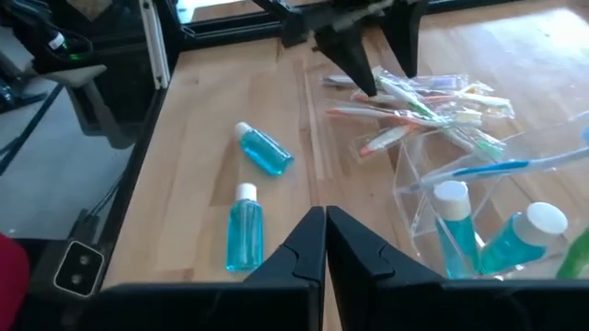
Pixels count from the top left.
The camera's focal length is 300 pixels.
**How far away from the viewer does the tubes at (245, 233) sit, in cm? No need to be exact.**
29

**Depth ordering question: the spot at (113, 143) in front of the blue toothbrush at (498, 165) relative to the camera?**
Nope.

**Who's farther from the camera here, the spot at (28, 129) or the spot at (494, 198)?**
spot at (28, 129)

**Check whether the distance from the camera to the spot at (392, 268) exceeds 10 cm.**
Nope.

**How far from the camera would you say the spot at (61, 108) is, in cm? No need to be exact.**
188

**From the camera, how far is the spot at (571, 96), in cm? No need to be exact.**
37

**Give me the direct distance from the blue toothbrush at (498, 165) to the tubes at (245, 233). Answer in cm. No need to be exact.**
23

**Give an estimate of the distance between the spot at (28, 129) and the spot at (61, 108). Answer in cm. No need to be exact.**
21

